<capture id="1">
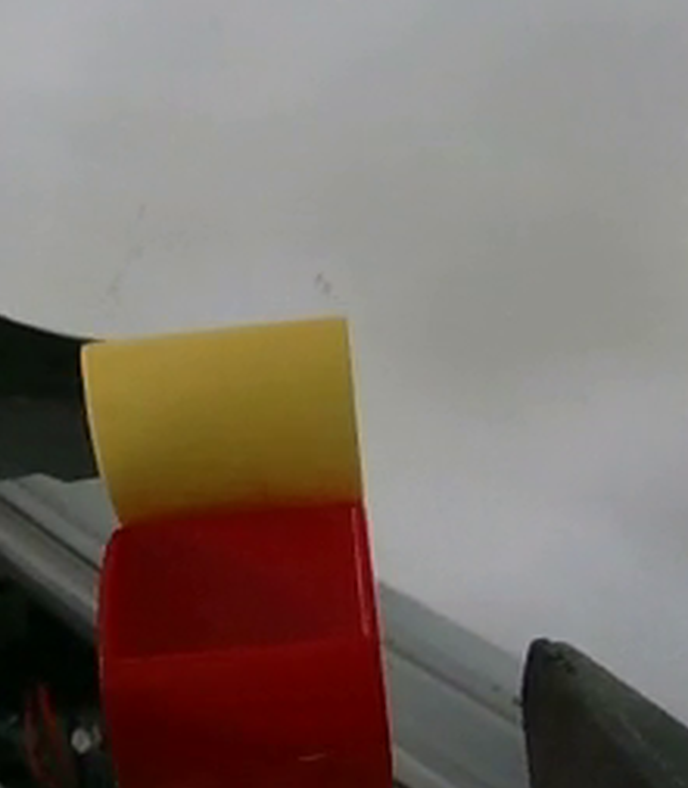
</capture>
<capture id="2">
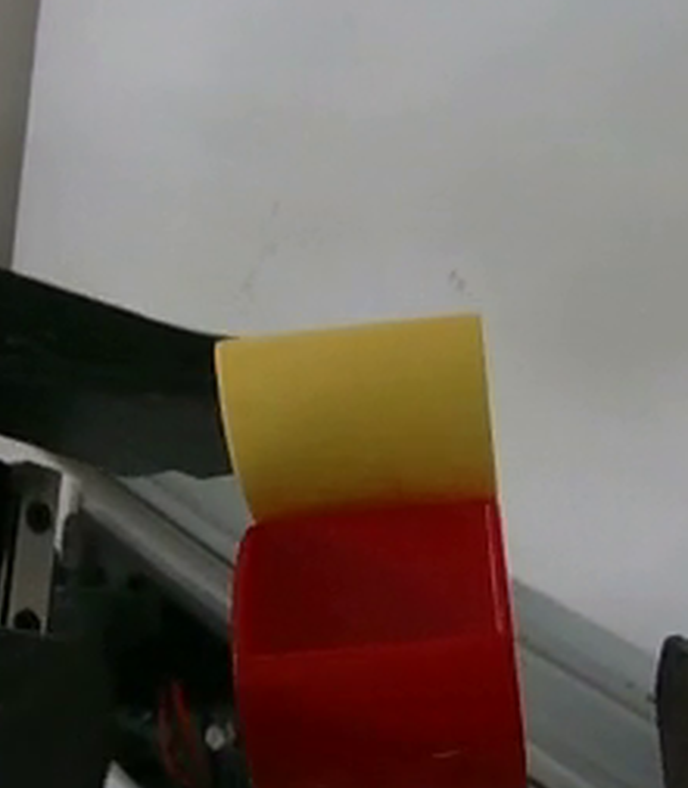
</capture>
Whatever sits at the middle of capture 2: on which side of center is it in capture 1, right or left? Left
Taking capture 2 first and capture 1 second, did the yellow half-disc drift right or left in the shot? Left
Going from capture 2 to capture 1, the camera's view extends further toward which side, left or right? Right
